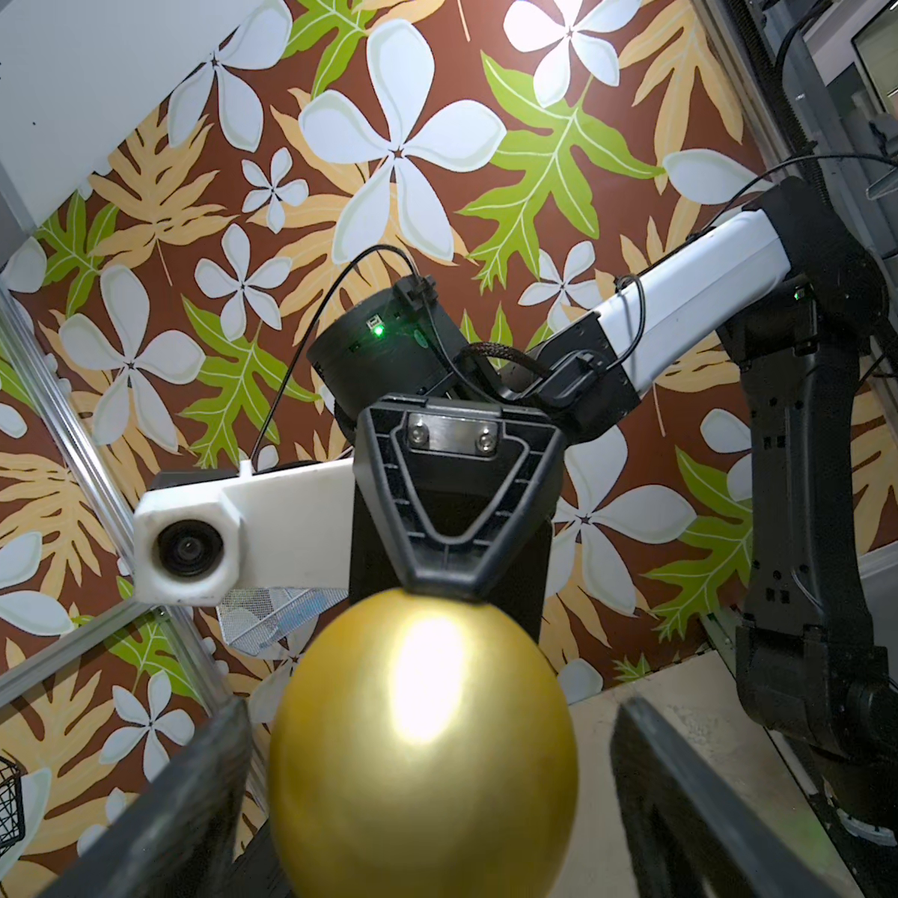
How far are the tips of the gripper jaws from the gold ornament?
16 millimetres
